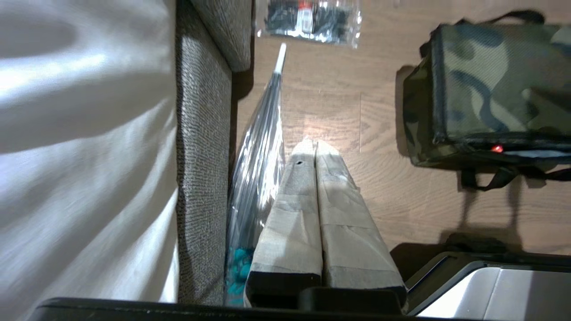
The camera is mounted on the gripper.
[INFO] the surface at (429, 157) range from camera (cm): 54.1
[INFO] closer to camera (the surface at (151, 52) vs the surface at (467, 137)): surface at (151, 52)
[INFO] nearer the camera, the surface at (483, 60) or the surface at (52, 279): surface at (52, 279)
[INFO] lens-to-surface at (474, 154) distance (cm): 46.4
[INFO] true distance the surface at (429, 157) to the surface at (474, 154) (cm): 8.5
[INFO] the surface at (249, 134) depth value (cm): 60.8
